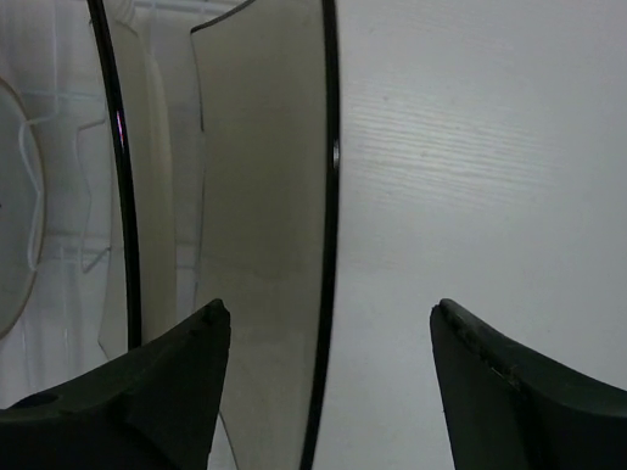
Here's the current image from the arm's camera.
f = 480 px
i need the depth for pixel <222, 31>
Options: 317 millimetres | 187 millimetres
317 millimetres

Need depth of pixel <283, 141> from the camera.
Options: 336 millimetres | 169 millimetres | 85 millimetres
336 millimetres

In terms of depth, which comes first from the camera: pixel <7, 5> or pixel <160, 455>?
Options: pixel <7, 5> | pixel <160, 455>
pixel <160, 455>

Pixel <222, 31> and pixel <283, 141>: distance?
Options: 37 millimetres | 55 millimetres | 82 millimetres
82 millimetres

